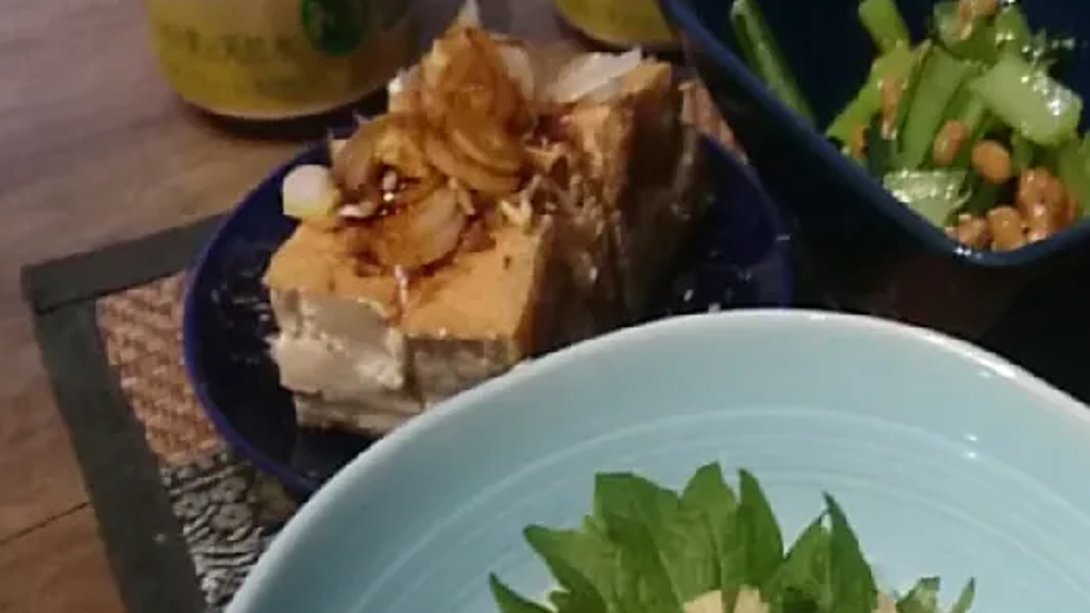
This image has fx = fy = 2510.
How far apart, point to point, are the dark blue plate at column 246, row 315 and the spot at pixel column 76, row 351, in centimeters? Leave out the unit.
4.9
How far apart, point to point, are the spot at pixel column 1088, row 28 and the spot at pixel column 795, row 284, in centimeters? Leave out the unit.
10.1
i need the depth for the dark blue plate at column 246, row 315
In centimeters, please. Leave out the unit.
51.6
Which is further into the scene, the spot at pixel column 1088, row 28 or the spot at pixel column 301, row 288?
spot at pixel column 1088, row 28
From the camera, how far is the spot at pixel column 76, row 351, in centimeters? Leave out the unit.
53.9
Estimate the distance between the camera and the spot at pixel column 795, row 284. In centimeters, please. Leave out the unit.
54.3
